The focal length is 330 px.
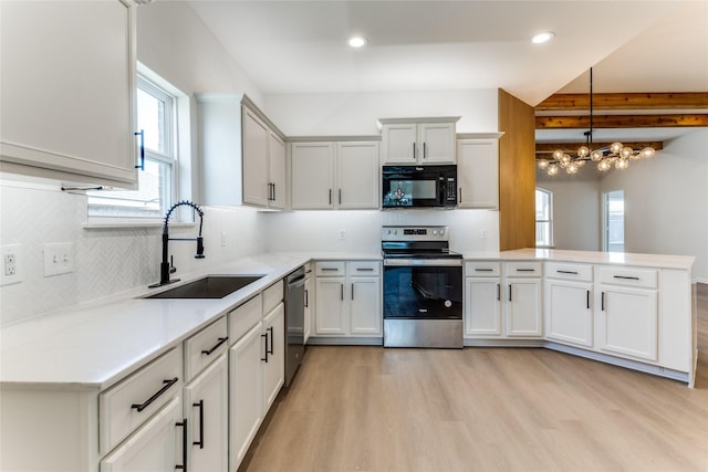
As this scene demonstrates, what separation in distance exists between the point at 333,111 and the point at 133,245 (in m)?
2.82

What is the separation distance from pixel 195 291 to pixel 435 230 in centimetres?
255

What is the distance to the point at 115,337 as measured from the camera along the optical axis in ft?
3.33

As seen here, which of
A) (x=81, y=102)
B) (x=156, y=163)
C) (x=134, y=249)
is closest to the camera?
(x=81, y=102)

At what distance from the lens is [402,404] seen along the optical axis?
2.28 m

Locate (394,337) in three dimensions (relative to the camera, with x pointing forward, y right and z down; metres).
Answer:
(3.29, 0.41, 1.02)

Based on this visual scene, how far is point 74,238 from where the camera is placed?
4.60 feet

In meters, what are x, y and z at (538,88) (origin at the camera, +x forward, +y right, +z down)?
(3.76, 2.11, -1.69)

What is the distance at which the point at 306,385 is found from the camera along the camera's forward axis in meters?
2.56

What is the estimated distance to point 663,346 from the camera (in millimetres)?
2588

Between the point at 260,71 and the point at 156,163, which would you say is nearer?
the point at 156,163

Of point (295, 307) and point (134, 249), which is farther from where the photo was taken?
point (295, 307)

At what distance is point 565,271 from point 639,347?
785mm

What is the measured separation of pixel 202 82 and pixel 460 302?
296 cm

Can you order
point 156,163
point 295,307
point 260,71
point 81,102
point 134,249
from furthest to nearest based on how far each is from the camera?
point 260,71 → point 295,307 → point 156,163 → point 134,249 → point 81,102

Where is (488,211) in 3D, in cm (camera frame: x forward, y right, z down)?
(384, 158, -29)

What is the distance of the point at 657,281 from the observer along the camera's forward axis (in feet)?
8.52

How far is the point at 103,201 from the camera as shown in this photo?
1630 millimetres

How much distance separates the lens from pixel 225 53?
288 cm

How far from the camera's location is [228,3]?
2283 millimetres

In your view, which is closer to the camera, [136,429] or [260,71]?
[136,429]

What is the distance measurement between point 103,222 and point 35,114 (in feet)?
2.57

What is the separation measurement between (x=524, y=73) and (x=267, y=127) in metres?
2.70
